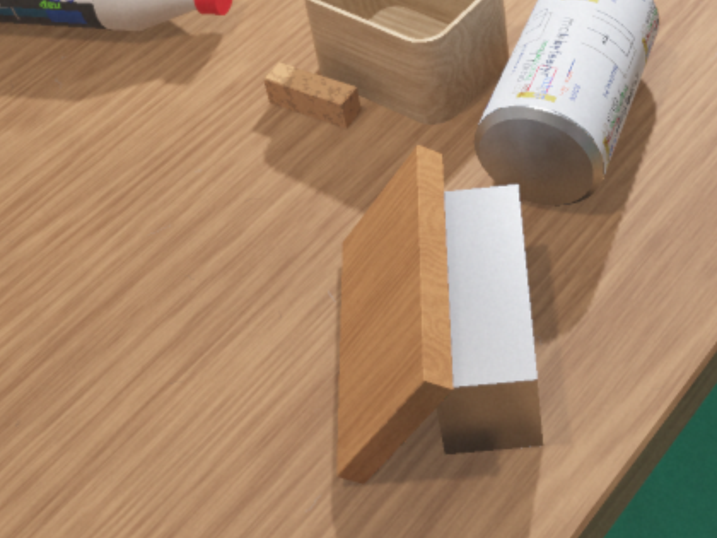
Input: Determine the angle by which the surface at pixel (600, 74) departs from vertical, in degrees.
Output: 49 degrees
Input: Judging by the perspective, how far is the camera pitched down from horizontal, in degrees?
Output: 48 degrees
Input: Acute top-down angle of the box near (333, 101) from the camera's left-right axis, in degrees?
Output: 32 degrees
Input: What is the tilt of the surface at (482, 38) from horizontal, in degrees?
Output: 90 degrees
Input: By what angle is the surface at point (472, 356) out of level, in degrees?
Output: 0 degrees
